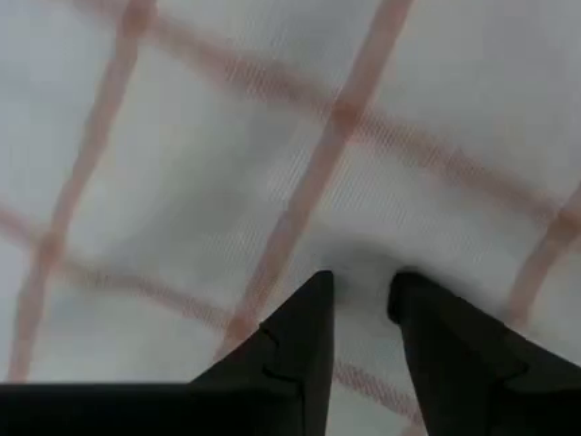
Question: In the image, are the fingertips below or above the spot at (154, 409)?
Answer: above

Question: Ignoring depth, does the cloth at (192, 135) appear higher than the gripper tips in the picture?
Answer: yes

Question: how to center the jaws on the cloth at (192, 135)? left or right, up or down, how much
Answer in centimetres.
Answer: left 4.2 cm; up 3.8 cm

